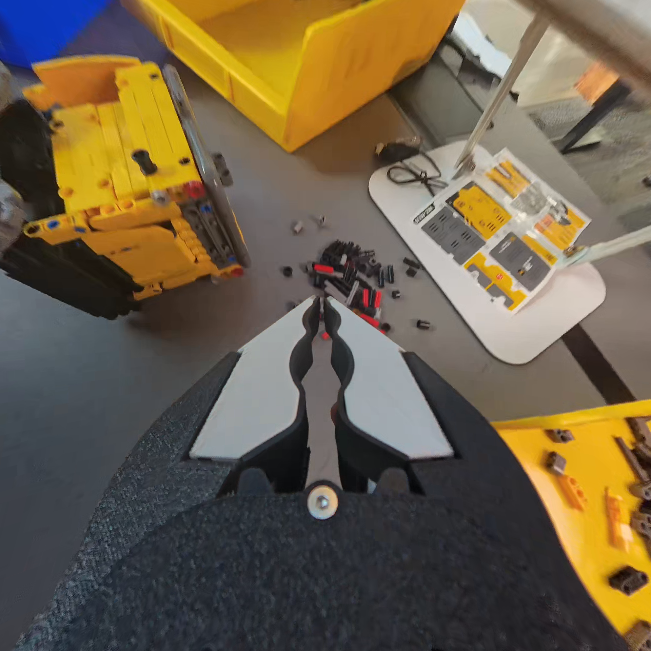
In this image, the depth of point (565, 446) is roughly 20.9 cm.
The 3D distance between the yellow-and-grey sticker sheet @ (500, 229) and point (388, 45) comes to 19.9 cm.
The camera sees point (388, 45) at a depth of 25.2 cm.
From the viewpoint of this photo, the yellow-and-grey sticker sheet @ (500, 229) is 26.1 cm away.
